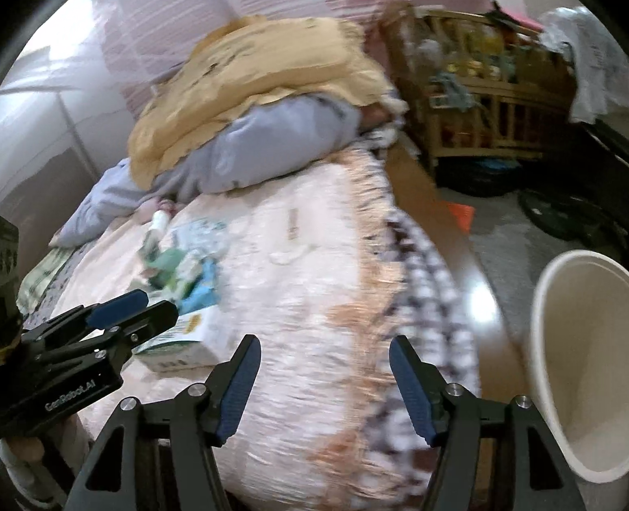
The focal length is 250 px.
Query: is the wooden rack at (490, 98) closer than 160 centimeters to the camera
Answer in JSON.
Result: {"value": true}
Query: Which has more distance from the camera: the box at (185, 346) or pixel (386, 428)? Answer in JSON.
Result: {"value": "box at (185, 346)"}
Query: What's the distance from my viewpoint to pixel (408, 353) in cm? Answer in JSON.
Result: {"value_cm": 9.4}
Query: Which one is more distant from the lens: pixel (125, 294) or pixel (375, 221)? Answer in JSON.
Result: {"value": "pixel (375, 221)"}
